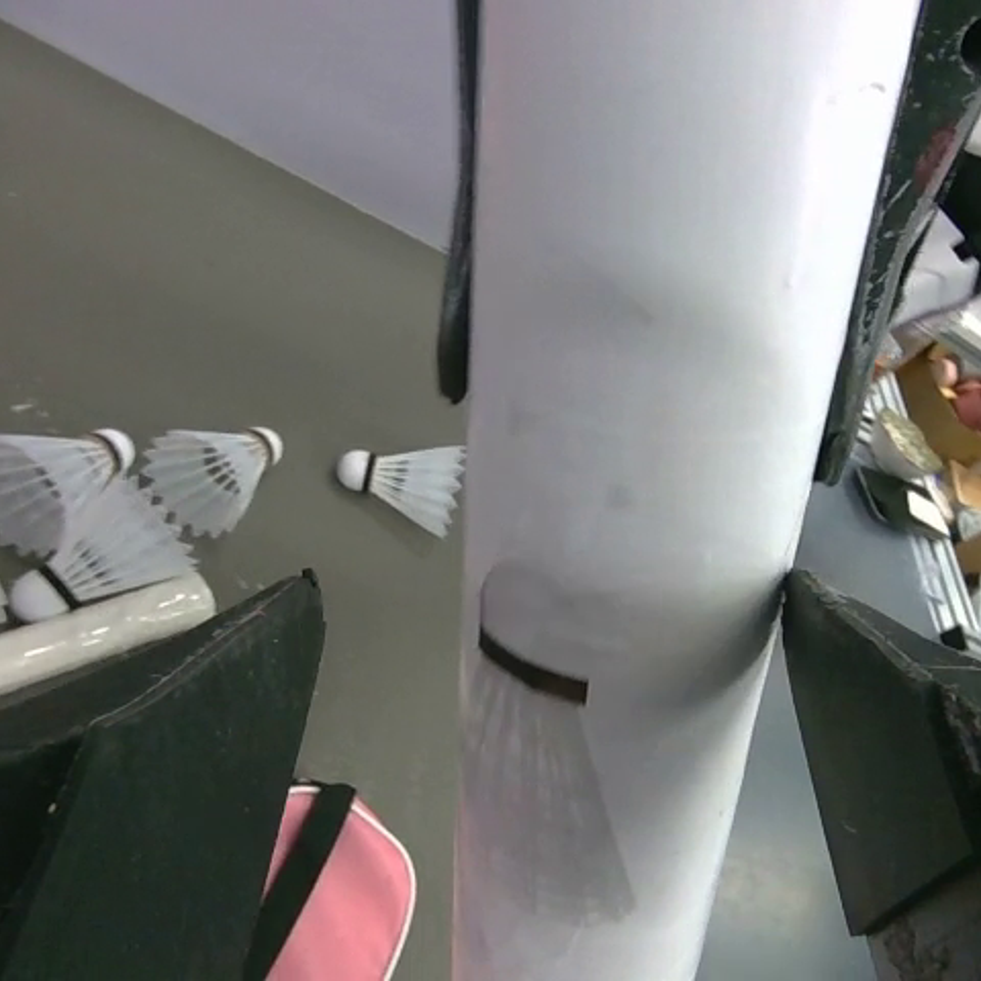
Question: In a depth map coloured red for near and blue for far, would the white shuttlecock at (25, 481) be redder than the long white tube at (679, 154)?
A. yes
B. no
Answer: B.

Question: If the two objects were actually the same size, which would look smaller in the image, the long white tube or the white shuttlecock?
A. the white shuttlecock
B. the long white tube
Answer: A.

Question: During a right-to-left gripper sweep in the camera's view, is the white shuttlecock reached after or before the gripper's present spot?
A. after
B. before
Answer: A.

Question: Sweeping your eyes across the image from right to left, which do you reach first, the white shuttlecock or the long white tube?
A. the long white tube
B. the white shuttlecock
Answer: A.

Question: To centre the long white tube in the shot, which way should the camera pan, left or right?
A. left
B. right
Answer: B.

